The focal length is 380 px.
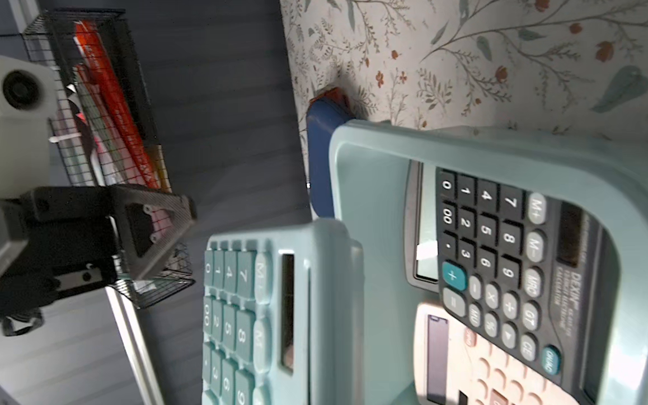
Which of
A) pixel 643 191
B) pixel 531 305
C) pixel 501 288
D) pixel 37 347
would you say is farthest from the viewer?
pixel 37 347

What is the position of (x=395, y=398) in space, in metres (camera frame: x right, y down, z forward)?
(0.075, 0.190, 0.376)

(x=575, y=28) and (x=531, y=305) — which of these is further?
(x=575, y=28)

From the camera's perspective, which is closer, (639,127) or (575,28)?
(639,127)

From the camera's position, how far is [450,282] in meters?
0.282

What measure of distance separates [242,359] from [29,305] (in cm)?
14.4

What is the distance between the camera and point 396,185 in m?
0.304

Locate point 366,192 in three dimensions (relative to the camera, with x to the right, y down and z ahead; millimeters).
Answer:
(34, -7, 296)

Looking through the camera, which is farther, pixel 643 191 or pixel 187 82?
pixel 187 82

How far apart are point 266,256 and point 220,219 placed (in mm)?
622

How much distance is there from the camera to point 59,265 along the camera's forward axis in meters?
0.242

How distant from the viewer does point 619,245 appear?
0.366ft

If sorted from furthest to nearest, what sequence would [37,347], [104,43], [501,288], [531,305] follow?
[37,347] > [104,43] > [501,288] > [531,305]

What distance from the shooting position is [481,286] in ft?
0.831

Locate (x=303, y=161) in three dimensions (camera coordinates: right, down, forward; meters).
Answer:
(-0.040, -0.072, 0.758)

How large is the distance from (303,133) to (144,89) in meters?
0.284

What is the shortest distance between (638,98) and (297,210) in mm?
623

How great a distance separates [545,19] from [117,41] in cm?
48.0

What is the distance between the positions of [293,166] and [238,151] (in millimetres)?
111

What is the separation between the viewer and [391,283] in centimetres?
33.3

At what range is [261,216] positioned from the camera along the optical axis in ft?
2.505

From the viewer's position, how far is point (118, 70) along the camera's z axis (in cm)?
50.6

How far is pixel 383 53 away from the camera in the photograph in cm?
44.5
